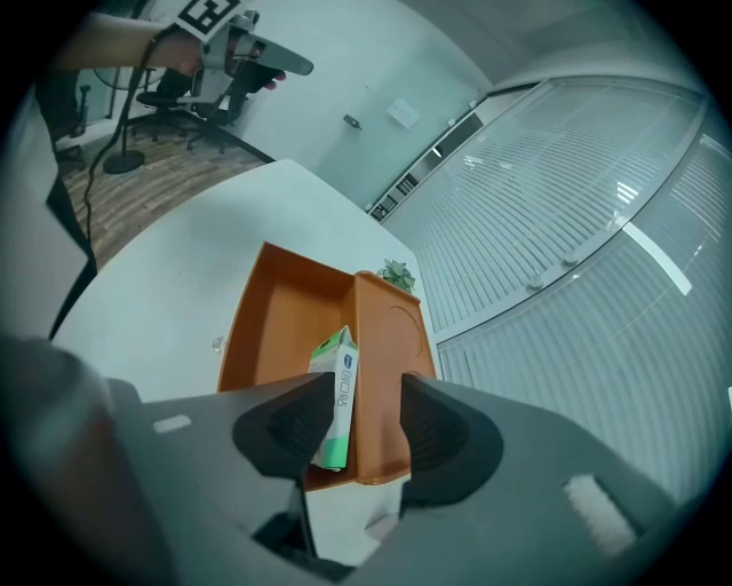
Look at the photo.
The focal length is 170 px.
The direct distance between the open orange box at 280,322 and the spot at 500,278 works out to 20 in.
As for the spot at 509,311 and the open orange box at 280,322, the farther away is the spot at 509,311.
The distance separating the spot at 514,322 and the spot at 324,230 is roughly 19 in.
